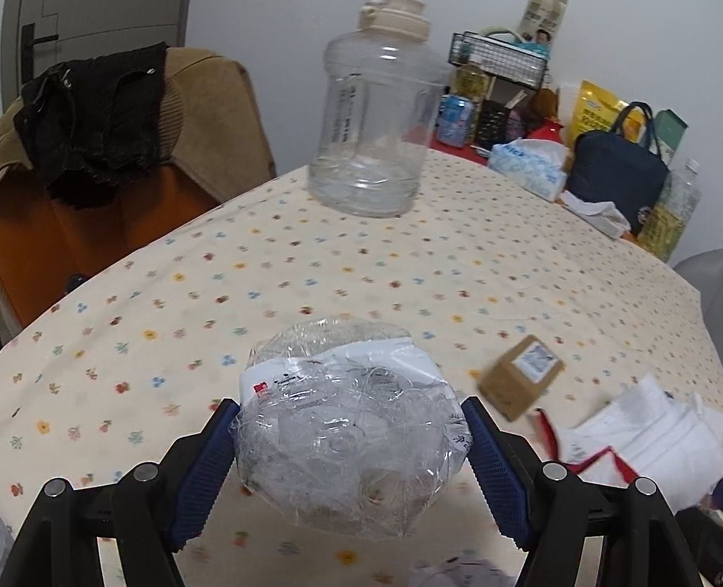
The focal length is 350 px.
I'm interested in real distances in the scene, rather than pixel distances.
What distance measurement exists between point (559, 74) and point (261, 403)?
109.9 cm

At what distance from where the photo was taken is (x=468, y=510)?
0.135 meters

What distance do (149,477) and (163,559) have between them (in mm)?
27

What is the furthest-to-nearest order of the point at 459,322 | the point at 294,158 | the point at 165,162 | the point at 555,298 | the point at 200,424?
1. the point at 294,158
2. the point at 165,162
3. the point at 555,298
4. the point at 459,322
5. the point at 200,424

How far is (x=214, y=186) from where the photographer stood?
436 millimetres

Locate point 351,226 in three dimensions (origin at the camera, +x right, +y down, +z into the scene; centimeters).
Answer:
(-0.9, -6.2, 31.6)

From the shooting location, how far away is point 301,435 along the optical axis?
0.303ft

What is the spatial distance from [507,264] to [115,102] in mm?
557

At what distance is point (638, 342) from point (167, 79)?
69.6cm

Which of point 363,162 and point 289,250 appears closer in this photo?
point 289,250

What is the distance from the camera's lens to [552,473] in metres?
0.068

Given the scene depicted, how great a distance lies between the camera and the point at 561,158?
20.08 inches

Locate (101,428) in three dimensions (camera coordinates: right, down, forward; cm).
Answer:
(-12.7, 6.4, 12.5)

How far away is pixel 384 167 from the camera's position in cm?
31.4

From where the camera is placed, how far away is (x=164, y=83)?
1.283 ft

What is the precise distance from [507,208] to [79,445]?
19.98 inches

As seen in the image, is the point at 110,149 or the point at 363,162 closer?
the point at 363,162

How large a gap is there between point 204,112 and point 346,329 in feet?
1.504

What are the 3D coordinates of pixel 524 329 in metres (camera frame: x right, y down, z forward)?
(0.126, 0.026, 0.247)

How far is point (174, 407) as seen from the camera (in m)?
0.147

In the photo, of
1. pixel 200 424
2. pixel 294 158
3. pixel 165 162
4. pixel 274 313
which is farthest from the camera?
pixel 294 158

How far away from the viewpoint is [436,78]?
0.888 ft

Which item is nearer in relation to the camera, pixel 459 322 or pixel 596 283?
pixel 459 322
